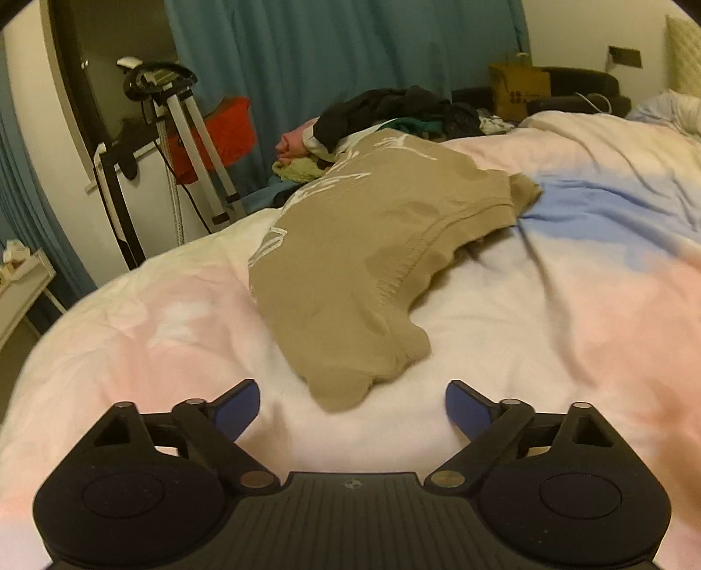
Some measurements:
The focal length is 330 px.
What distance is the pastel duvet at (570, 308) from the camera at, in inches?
8 in
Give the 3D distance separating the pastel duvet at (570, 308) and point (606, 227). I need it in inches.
5 in
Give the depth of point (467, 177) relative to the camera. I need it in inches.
10 in
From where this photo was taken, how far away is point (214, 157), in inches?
36 in
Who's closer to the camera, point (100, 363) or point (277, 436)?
point (277, 436)
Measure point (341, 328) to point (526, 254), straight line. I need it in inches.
7 in
